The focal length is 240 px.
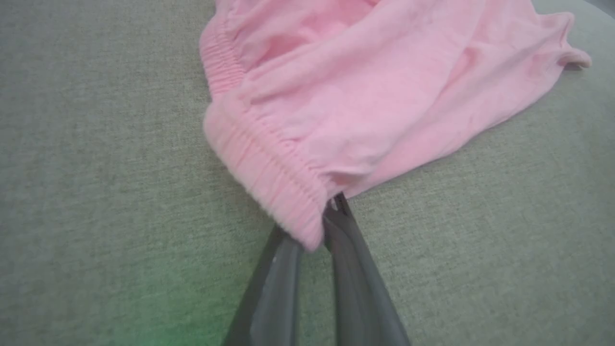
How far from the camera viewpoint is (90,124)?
4.37 inches

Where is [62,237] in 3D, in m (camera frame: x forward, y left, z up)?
(0.088, 0.096, -0.029)

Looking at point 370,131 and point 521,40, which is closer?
point 370,131

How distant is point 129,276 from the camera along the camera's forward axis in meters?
0.086

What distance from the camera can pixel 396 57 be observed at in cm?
13.3

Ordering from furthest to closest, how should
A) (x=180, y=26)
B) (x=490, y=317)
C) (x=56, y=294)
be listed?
1. (x=180, y=26)
2. (x=490, y=317)
3. (x=56, y=294)

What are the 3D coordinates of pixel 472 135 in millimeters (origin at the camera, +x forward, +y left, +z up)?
(135, -97, 17)

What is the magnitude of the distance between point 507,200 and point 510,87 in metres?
0.084

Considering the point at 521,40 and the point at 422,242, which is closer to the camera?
the point at 422,242

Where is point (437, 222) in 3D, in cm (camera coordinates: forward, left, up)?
(11.5, -6.5, -2.9)

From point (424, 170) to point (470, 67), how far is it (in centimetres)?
7.8

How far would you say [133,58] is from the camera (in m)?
0.134

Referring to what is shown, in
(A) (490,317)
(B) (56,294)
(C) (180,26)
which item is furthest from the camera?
(C) (180,26)

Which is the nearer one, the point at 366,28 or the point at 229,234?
the point at 229,234

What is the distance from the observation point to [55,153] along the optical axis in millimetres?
102

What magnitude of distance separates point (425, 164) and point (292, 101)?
0.081 meters

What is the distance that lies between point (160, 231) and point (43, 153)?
0.069 metres

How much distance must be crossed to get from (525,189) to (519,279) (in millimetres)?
53

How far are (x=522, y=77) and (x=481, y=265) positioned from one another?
0.146 meters

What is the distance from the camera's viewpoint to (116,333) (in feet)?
0.258

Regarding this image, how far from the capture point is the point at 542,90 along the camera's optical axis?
168 mm

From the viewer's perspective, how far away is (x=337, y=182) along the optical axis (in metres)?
0.099

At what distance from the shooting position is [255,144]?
3.47 inches
